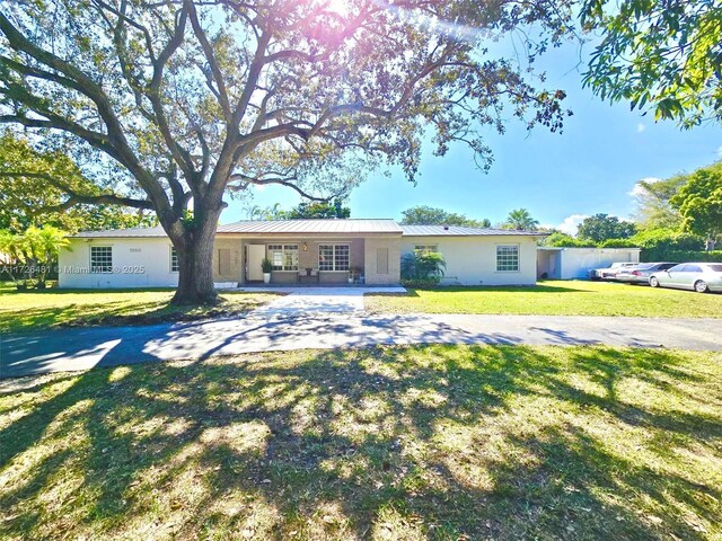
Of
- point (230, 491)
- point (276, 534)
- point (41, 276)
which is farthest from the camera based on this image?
point (41, 276)

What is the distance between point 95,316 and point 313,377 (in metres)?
8.26

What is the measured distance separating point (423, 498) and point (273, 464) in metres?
1.20

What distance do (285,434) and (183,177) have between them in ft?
41.8

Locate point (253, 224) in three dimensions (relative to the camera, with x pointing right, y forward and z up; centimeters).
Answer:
(-654, 1939, 277)

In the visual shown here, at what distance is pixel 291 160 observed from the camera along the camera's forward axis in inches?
563

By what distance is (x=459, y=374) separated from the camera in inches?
181

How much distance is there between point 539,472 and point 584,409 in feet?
4.97

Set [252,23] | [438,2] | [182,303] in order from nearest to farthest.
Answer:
[438,2], [252,23], [182,303]

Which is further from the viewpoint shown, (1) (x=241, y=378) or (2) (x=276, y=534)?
(1) (x=241, y=378)

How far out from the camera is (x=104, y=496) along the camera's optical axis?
2.23 m

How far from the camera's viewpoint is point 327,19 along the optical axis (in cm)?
732

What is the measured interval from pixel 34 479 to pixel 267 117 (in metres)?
11.1

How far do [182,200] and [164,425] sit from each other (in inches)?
416

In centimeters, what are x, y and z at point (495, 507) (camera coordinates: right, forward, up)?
(90, 212, -158)

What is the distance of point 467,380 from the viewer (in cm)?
437

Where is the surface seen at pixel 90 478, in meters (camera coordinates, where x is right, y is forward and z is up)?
(-2.06, 2.43, -1.59)

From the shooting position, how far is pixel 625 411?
349 centimetres

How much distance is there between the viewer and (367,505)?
2.15 metres

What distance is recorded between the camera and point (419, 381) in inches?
171

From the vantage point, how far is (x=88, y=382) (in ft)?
14.4

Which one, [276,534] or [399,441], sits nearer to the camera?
[276,534]

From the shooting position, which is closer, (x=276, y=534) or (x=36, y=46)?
(x=276, y=534)
